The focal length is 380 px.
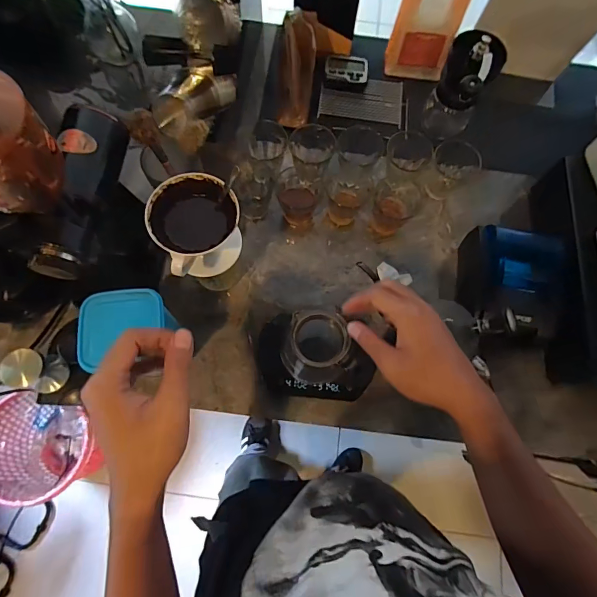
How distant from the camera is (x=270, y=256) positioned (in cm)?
65.6

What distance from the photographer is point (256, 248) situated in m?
0.66

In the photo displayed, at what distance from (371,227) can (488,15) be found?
0.50 metres

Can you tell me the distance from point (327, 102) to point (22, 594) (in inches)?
69.93

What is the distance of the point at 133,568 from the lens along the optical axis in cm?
28.1

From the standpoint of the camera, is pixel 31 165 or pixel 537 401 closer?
pixel 31 165

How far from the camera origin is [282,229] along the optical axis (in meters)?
0.68

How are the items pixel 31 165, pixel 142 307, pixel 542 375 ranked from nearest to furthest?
1. pixel 31 165
2. pixel 142 307
3. pixel 542 375

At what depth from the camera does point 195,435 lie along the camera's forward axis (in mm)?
1463

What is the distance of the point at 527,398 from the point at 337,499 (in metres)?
0.39

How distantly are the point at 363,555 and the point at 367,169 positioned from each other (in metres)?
0.56

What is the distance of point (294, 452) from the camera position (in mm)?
1428

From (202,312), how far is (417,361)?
0.44 meters

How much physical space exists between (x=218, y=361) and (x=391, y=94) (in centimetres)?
57.2

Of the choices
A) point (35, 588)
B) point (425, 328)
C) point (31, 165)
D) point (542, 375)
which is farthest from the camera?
point (35, 588)

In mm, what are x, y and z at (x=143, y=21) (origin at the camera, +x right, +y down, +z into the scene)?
(-298, -534, 729)

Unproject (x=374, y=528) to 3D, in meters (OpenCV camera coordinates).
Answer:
(0.068, 0.205, 0.339)

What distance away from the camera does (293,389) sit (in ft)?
1.91

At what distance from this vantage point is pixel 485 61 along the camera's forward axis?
1.846 feet

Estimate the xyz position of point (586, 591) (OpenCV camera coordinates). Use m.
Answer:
(0.237, 0.241, 0.312)

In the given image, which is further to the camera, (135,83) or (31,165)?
(135,83)

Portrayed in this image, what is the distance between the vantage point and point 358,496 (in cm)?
44.3

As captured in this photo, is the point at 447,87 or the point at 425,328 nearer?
the point at 425,328
